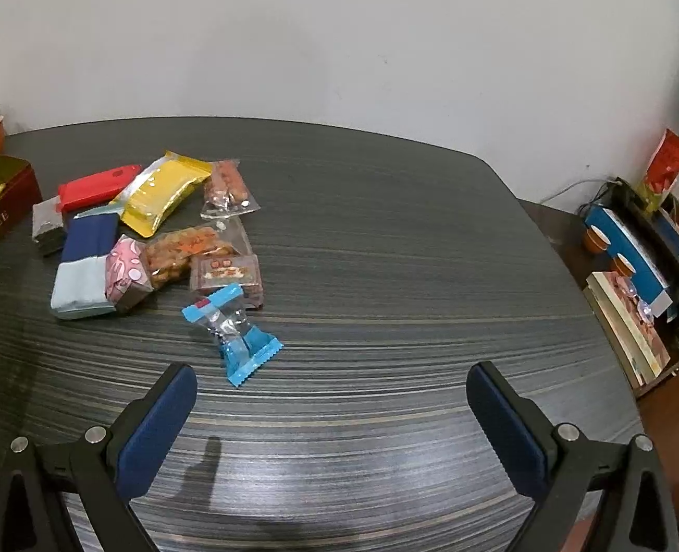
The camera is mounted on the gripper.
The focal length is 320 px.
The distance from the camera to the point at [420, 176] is 45cm.
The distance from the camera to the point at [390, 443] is 18cm.
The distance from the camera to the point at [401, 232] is 33cm.
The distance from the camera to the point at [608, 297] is 40cm.
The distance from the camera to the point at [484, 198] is 45cm.
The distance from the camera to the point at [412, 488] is 16cm.
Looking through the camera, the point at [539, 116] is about 51cm away.
